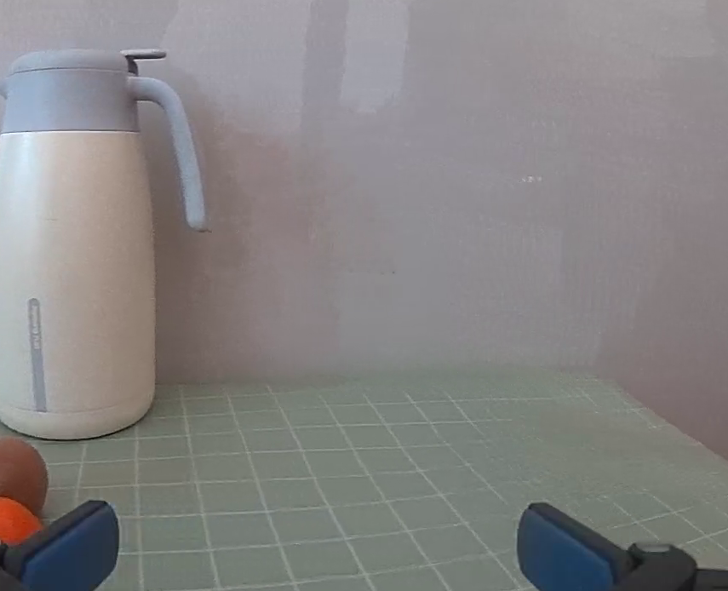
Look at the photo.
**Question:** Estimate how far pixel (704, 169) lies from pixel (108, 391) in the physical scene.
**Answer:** ~67.8 cm

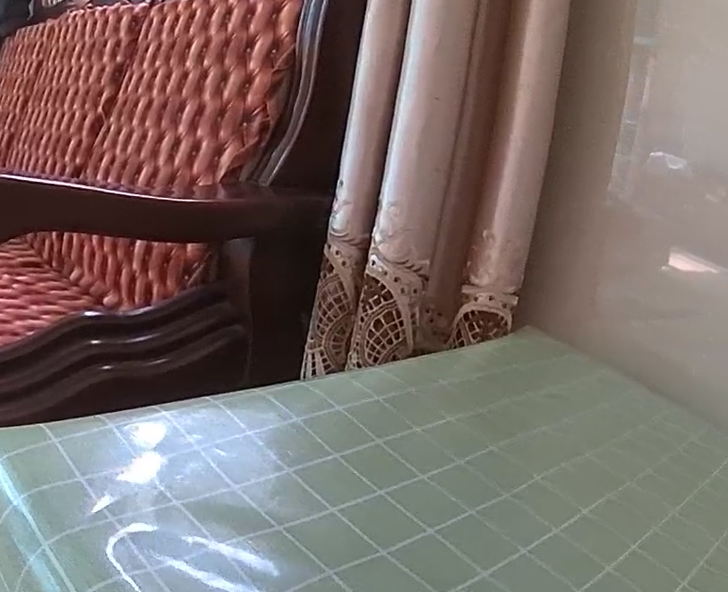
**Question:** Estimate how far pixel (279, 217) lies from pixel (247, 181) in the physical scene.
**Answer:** ~8.3 cm

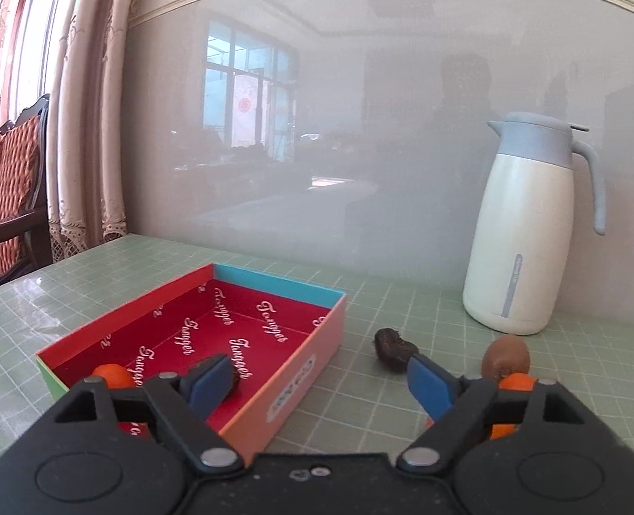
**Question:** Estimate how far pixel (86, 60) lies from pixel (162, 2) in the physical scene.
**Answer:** ~21.5 cm

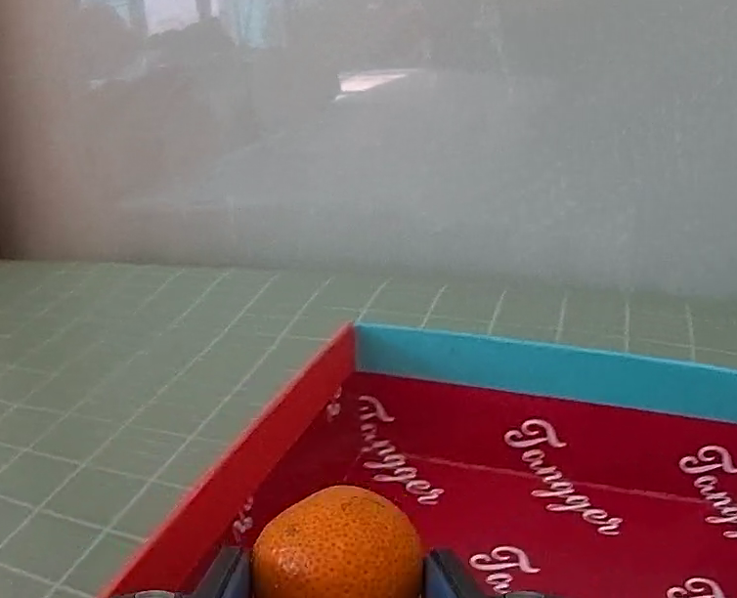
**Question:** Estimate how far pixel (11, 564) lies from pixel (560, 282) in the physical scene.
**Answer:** ~36.4 cm

